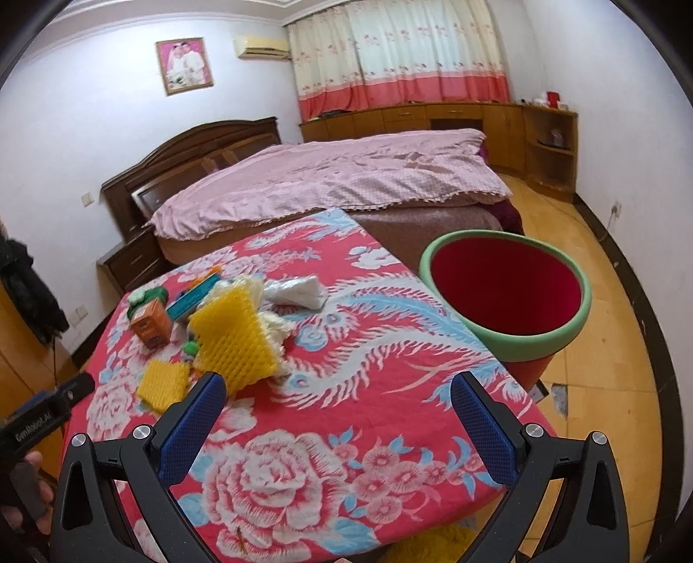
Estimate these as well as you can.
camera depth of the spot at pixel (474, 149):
1.0 metres.
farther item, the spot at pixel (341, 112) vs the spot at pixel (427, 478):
The spot at pixel (341, 112).
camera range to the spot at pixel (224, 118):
2.0 metres.
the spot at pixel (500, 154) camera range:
2.1 metres.
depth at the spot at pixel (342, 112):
2.7 metres.
